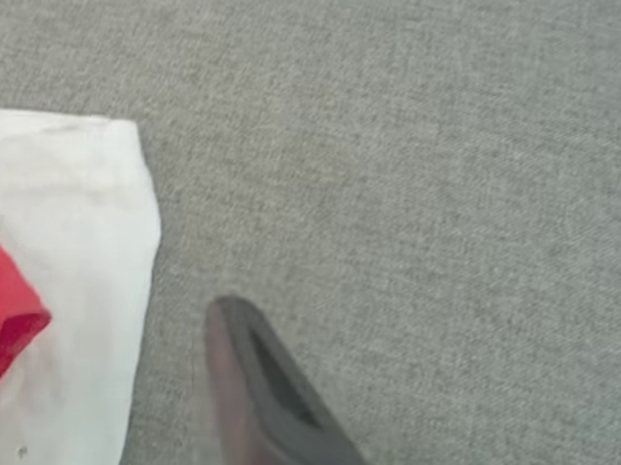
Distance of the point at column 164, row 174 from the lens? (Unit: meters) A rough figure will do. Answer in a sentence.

Looking through the camera, the point at column 164, row 174 is about 0.21 m away.

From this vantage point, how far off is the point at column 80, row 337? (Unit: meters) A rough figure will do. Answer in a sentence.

From the viewpoint of this photo, the point at column 80, row 337 is 0.18 m away.

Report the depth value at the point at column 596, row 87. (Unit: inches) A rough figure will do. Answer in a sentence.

The camera is separated from the point at column 596, row 87 by 9 in.

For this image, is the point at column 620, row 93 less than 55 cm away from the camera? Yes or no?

Yes

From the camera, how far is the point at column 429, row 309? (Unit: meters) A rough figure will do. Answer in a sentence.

From where the picture was taken, the point at column 429, row 309 is about 0.21 m away.

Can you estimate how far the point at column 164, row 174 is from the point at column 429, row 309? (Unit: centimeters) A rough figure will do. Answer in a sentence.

The 3D distance between the point at column 429, row 309 and the point at column 164, row 174 comes to 7 cm.

